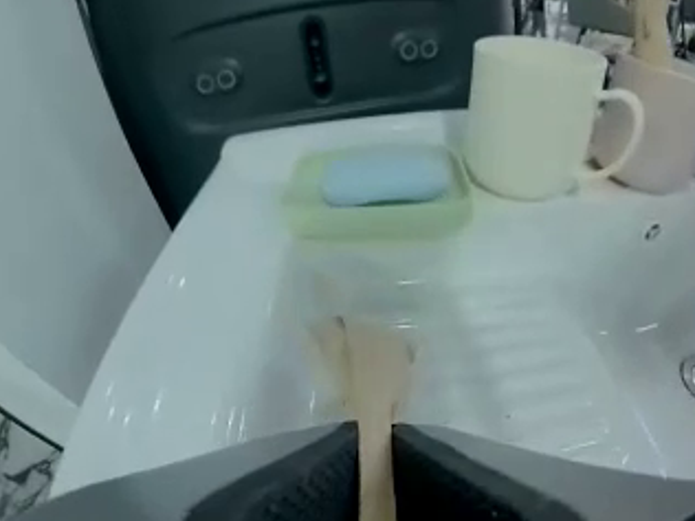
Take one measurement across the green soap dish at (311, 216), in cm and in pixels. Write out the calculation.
Actual size ≈ 12.0 cm
Opposite edges: (284, 195), (469, 189)
Size in the image = √((469 - 284)² + (195 - 189)²) = 185 px
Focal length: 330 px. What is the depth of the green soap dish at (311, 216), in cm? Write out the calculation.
Depth = focal length × actual size / size in the image = 330 × 12.0 / 185 = 21.4 cm
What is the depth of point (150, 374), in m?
0.120
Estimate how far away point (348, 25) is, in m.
0.315
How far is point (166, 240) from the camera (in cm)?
36.5
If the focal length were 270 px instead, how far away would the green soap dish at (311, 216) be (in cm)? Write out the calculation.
Depth = focal length × actual size / size in the image = 270 × 12.0 / 185 = 17.5 cm
